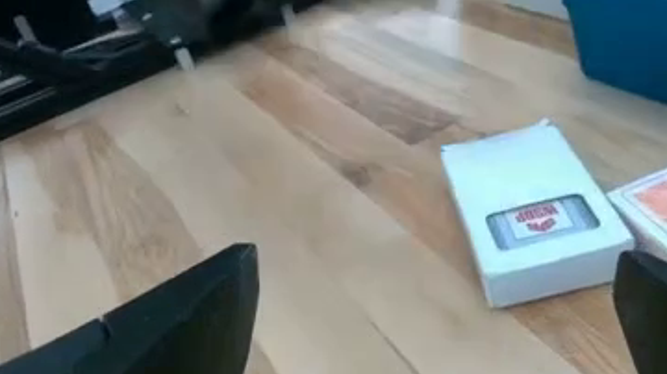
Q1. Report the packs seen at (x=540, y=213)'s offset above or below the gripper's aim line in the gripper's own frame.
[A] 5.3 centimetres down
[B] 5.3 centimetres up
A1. A

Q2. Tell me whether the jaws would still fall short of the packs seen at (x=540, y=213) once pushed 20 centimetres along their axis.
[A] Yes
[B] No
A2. B

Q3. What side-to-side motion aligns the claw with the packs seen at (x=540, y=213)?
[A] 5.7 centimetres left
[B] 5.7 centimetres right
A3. B

